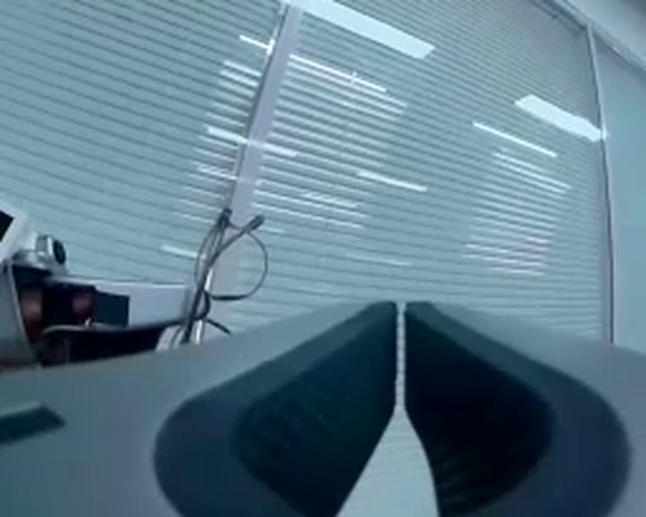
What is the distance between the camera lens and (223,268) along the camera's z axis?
63.8 centimetres

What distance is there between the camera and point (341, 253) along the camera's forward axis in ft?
2.35

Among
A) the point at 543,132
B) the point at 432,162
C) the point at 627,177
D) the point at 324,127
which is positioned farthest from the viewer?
the point at 627,177

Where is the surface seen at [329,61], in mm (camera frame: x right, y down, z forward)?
(3, -389, 696)

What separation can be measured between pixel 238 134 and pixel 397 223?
351 mm

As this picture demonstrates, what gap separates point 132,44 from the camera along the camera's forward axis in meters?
0.56

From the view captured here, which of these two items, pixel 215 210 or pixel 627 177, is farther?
pixel 627 177

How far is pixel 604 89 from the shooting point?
1065mm

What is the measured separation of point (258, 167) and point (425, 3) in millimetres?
620

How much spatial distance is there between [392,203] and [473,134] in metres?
0.30

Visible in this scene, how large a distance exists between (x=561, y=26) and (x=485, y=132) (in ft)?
2.26

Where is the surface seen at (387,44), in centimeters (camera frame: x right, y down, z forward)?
(13.5, -47.2, 74.6)

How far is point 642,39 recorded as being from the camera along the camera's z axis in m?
1.25

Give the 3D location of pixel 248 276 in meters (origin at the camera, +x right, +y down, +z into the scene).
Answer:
(-0.122, 0.031, 0.657)

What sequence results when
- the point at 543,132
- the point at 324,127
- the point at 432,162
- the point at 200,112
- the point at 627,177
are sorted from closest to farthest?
the point at 200,112
the point at 324,127
the point at 432,162
the point at 543,132
the point at 627,177

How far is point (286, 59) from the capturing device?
0.66m

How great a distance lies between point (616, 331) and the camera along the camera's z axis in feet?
3.34

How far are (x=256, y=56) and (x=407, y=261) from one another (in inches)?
19.58

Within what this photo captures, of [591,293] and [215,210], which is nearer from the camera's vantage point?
[215,210]

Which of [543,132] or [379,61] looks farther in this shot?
[543,132]

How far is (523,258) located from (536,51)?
67.0cm

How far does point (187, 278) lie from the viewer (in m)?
0.62

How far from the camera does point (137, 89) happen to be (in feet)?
1.88
